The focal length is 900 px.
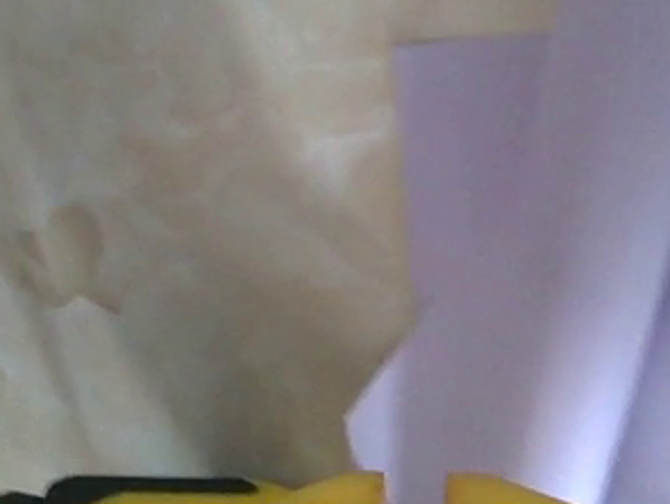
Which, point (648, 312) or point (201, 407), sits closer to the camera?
point (648, 312)

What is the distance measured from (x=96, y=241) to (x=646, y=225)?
143 millimetres

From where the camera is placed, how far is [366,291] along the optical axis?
0.542 feet

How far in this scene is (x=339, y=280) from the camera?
0.17 m

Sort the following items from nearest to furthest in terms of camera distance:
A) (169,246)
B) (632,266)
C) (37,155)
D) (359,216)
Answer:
(632,266) < (359,216) < (169,246) < (37,155)

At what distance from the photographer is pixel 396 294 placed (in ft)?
0.53

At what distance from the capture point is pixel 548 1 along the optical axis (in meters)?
0.13

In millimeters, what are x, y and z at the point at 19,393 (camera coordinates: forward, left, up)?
(261, 87, -39)

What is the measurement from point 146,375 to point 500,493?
14.5cm

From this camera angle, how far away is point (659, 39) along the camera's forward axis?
11.4 centimetres

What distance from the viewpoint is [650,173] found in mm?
118

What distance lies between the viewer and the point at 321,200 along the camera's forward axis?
0.553ft

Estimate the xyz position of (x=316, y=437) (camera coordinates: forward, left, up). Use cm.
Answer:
(18.1, 0.3, -3.6)

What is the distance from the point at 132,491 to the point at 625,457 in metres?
0.09

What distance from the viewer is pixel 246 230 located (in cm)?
18.4

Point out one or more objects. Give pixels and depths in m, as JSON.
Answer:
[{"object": "paper plane", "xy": [618, 239], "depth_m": 0.123}]

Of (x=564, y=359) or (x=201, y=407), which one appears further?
(x=201, y=407)
